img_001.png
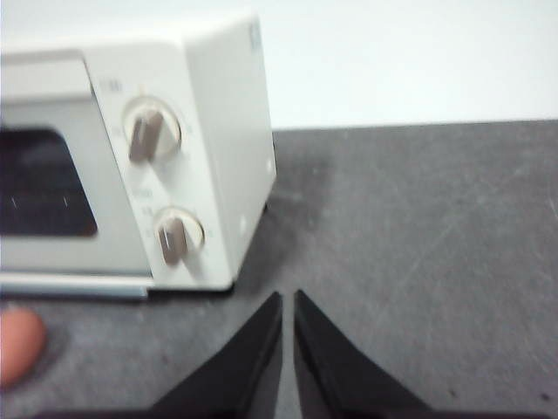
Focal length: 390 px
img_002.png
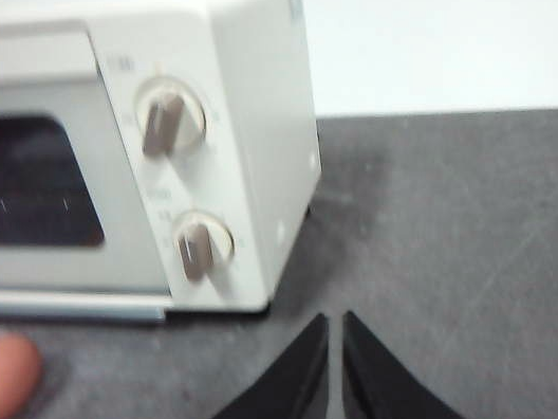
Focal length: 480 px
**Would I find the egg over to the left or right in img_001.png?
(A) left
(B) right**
(A) left

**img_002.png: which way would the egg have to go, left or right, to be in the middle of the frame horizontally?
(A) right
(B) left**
(A) right

